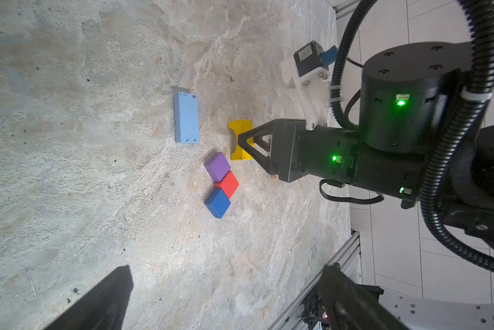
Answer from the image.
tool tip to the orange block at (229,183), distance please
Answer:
That's about 21.7 cm.
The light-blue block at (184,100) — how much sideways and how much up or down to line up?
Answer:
I'd say 5.0 cm to the left and 3.4 cm up.
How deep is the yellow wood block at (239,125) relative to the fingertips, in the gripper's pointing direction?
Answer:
It's 26.0 cm.
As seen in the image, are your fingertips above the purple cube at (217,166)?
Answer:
No.
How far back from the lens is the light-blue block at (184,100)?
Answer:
26.3 cm, roughly.
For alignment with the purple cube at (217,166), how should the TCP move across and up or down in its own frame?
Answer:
Aligning the claw with the purple cube at (217,166) in the tool frame takes 1.0 cm to the left and 5.3 cm down.
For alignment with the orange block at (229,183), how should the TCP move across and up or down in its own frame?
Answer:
In the gripper's own frame, pointing the fingers straight at the orange block at (229,183) calls for a shift of 0.8 cm to the right and 8.2 cm down.
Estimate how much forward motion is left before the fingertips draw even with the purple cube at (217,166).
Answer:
About 19.9 cm along the axis.
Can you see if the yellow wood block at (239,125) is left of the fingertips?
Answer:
no
